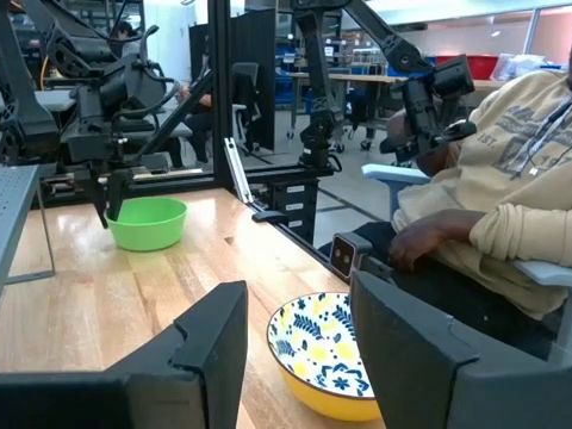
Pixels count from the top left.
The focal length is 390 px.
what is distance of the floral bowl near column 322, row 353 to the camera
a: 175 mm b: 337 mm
b
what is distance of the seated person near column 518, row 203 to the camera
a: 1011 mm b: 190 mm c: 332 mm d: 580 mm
d
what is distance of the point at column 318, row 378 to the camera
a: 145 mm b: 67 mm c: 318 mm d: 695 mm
c
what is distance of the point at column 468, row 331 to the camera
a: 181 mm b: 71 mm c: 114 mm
b
